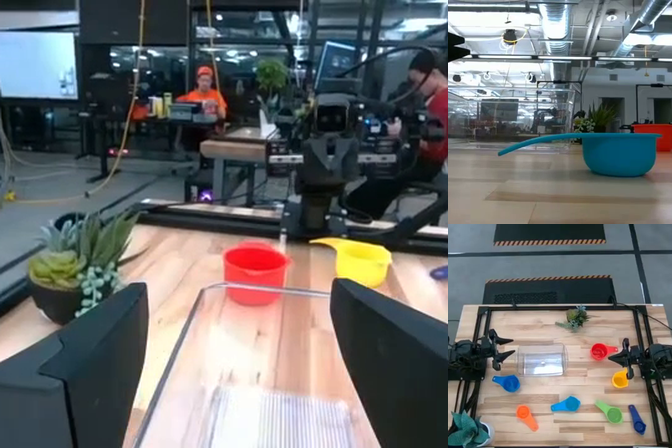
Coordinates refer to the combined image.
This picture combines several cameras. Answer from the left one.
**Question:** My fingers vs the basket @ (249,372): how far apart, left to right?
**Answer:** Right by 3.6 centimetres

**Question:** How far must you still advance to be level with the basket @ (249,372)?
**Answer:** About 22.6 centimetres

